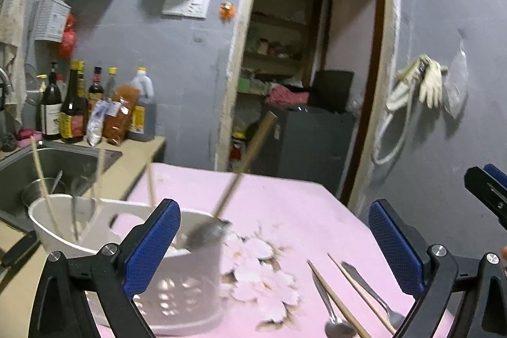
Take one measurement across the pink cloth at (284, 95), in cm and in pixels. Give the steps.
Real span: about 33.2 cm
Opposite edges: (270, 93), (307, 99)
Apparent span = sqrt((307 - 270)^2 + (99 - 93)^2) = 37 px
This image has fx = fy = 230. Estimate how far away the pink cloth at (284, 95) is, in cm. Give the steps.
Depth = focal length * real span / apparent span = 230 * 33.2 / 37 = 206.4 cm
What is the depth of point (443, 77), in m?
0.73
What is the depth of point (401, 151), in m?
0.99
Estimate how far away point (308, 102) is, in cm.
186.1
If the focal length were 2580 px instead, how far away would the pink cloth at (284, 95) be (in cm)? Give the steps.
Depth = focal length * real span / apparent span = 2580 * 33.2 / 37 = 2315.0 cm
